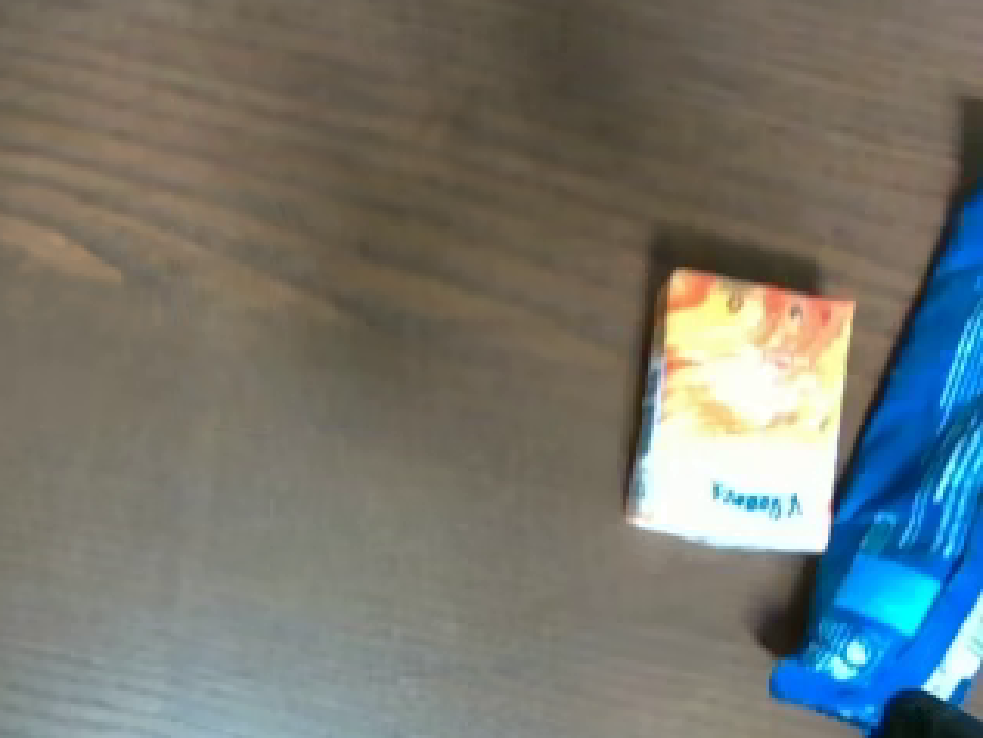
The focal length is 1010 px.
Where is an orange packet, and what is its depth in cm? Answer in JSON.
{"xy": [745, 389], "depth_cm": 28.6}
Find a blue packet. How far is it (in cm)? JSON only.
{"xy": [972, 438], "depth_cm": 28.5}
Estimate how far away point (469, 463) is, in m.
0.316
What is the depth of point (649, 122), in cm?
33.2
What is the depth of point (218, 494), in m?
0.315
